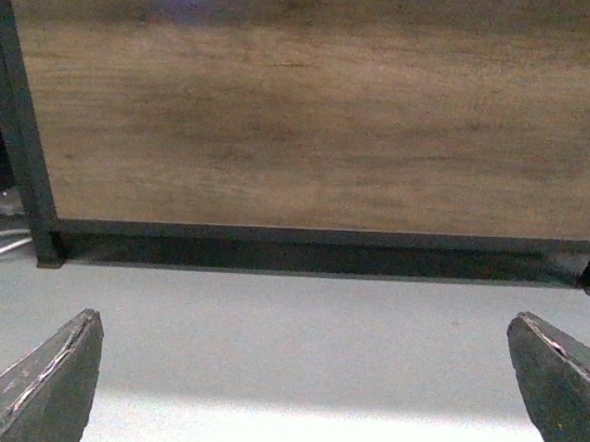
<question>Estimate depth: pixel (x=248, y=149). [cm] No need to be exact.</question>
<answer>80</answer>
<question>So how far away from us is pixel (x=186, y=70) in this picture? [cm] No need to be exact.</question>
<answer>74</answer>
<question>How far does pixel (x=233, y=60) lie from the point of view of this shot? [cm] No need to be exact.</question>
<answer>73</answer>
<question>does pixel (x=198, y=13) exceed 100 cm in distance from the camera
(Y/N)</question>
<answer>N</answer>
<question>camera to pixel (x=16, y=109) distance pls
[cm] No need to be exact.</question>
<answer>77</answer>
